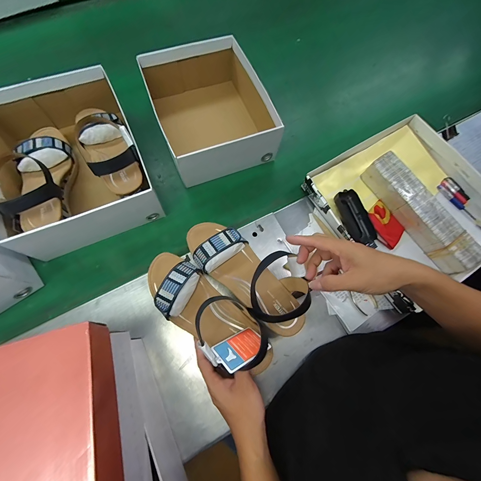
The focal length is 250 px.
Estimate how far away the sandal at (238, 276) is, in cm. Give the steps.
Edges: (191, 227), (303, 325)
Physical size ~ 23.9 cm
Apparent size = sqrt((303 - 191)**2 + (325 - 227)**2) = 149 px
Distance = focal length * physical size / apparent size = 250 * 23.9 / 149 = 40.1 cm
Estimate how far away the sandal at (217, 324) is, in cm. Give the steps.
Edges: (153, 260), (262, 371)
Physical size ~ 23.4 cm
Apparent size = sqrt((262 - 153)**2 + (371 - 260)**2) = 156 px
Distance = focal length * physical size / apparent size = 250 * 23.4 / 156 = 37.5 cm
